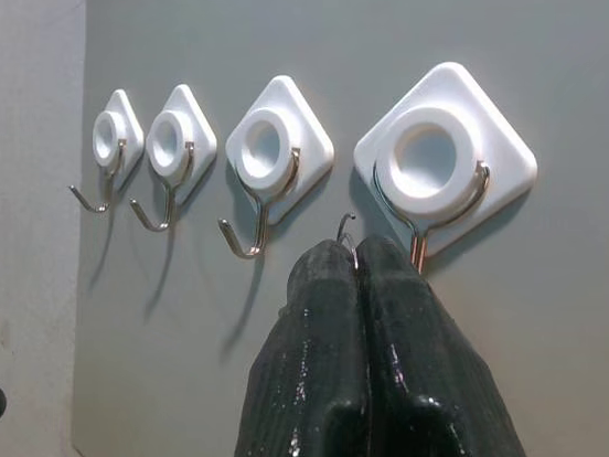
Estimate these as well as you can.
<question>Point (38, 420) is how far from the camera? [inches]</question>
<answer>14.3 in.</answer>
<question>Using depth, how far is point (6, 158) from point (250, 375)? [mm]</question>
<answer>429 mm.</answer>
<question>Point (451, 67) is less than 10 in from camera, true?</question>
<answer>Yes.</answer>
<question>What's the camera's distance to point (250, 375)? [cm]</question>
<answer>6.6 cm.</answer>
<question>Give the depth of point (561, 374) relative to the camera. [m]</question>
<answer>0.101 m.</answer>
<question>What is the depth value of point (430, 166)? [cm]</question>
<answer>12.1 cm.</answer>
